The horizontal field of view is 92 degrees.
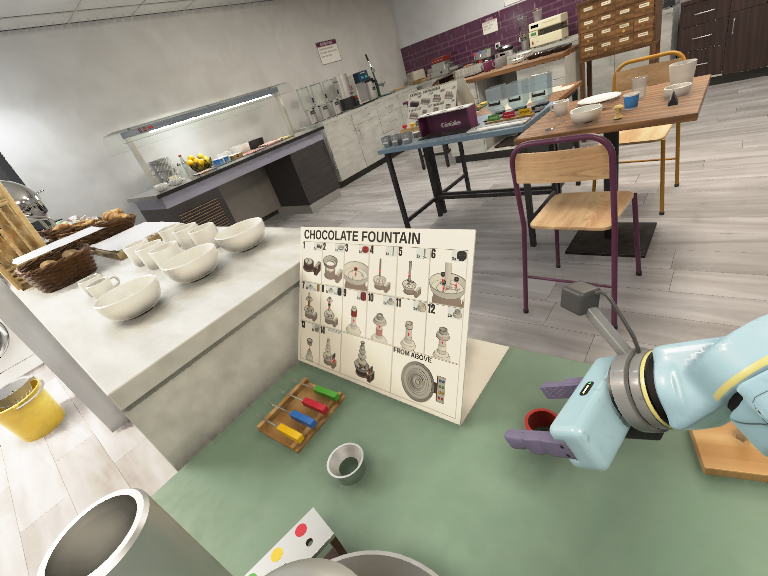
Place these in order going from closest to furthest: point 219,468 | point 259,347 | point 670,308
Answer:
1. point 219,468
2. point 259,347
3. point 670,308

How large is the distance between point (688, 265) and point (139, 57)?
5.04m

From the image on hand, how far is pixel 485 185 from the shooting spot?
3692 millimetres

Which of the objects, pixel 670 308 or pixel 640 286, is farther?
pixel 640 286

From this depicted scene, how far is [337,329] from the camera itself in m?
0.75

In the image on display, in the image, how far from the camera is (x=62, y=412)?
233.3 centimetres

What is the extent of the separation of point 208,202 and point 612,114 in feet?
11.22

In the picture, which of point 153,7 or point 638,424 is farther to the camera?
point 153,7

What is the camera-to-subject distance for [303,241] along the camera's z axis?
81.1cm

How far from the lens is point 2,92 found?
10.334ft

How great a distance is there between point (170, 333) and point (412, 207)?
326.7cm

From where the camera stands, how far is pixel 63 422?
227.9cm

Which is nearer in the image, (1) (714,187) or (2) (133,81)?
(1) (714,187)

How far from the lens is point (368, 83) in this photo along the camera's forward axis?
5.87 meters

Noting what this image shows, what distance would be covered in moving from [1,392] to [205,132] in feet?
10.78

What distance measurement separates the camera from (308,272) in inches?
31.74

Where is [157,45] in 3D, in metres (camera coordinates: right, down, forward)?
(-2.405, -2.575, 3.949)

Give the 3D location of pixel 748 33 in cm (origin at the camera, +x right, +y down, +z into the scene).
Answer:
(383.0, -267.4, 390.8)

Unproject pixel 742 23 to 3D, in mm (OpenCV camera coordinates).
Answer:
(3755, -2770, 3895)

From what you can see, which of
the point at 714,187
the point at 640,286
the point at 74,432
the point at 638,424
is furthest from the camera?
the point at 714,187

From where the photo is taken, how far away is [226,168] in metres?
3.75

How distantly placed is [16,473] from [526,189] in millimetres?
3241

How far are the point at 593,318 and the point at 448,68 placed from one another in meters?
6.82
